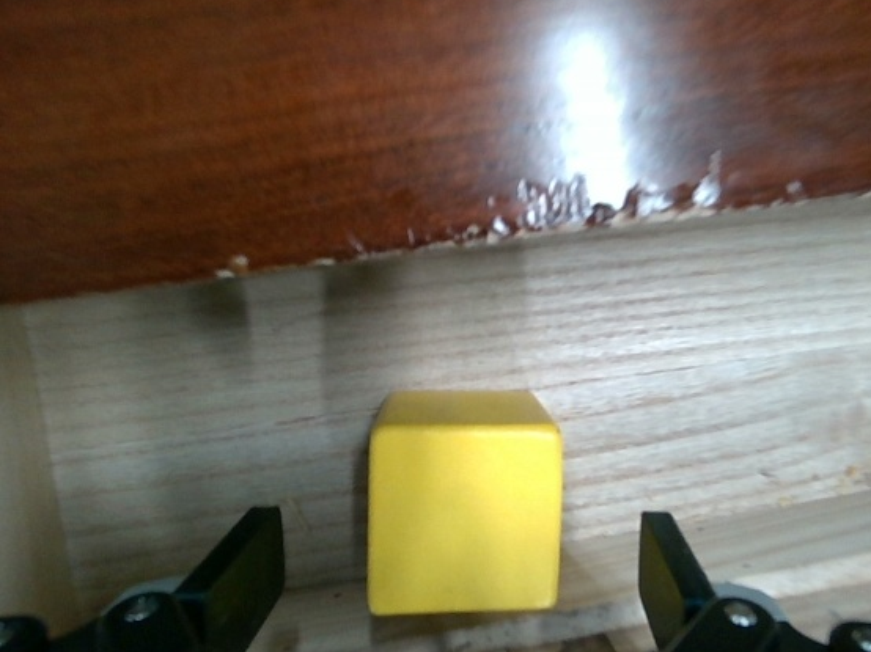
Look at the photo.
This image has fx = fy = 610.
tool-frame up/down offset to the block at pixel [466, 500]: up: 0.010 m
